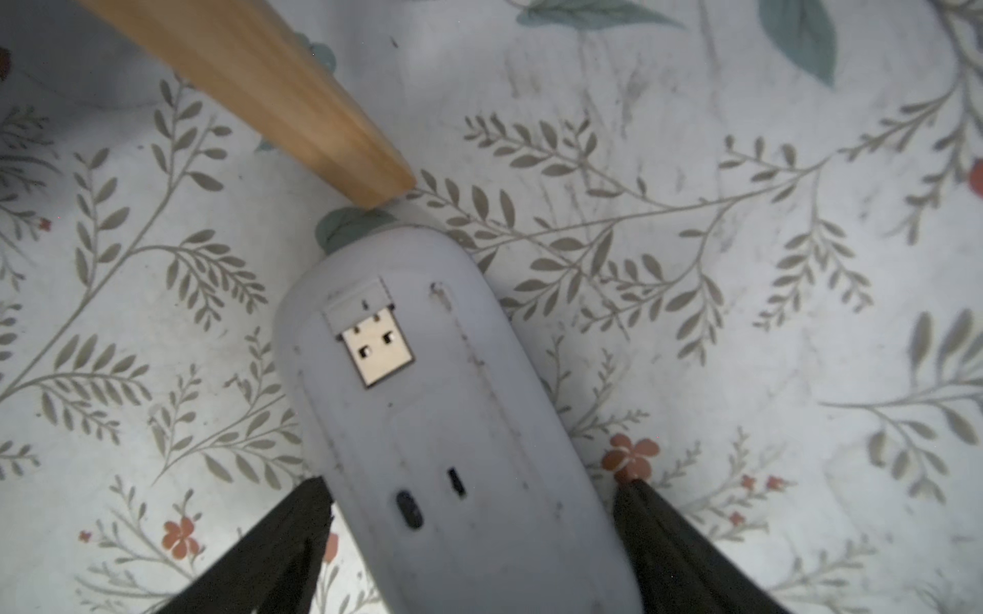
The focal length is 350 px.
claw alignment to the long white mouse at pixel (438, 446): Left by 0.8 centimeters, up by 3.1 centimeters.
